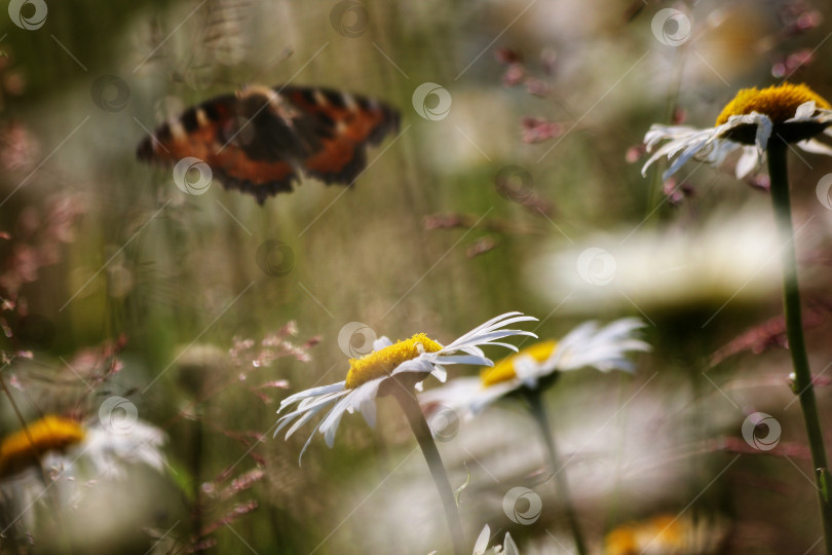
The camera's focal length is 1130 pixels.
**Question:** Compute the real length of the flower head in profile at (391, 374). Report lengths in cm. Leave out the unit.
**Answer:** 4.2

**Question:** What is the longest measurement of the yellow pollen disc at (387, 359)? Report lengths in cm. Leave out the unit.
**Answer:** 1.4

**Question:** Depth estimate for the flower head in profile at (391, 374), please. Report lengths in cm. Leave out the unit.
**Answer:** 16.4

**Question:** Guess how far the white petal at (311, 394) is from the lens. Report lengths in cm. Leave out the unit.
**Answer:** 17.5

